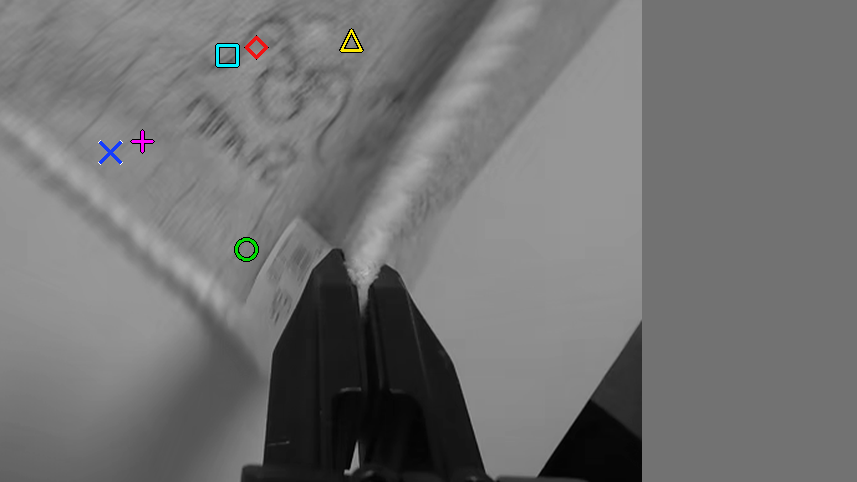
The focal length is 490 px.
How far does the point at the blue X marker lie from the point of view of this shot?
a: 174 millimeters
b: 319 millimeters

a

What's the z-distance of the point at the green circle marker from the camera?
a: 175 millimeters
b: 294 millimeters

a

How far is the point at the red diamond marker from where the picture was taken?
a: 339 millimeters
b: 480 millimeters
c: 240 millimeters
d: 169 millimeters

d

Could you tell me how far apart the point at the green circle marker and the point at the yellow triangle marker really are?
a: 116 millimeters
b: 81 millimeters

b

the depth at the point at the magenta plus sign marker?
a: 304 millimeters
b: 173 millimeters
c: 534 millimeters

b

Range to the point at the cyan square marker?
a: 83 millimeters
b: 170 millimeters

b

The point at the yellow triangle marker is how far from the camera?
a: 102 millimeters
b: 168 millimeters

b

